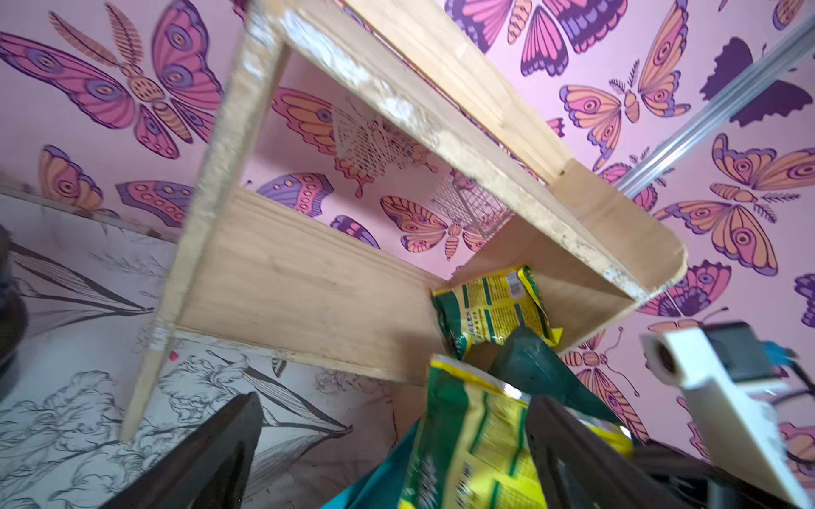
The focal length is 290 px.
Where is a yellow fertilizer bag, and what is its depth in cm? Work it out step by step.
Location: (482, 310)
Edges: (444, 334), (542, 304)
Size in pixels = sqrt((542 - 444)^2 + (334 - 304)^2) = 102 px
True size: about 13.2 cm
Depth = focal length * true size / size in pixels = 290 * 13.2 / 102 = 37.5 cm
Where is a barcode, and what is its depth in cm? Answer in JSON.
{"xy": [516, 287], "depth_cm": 38.3}
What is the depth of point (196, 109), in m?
0.41
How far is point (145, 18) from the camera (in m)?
0.34
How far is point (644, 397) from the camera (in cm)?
57.6
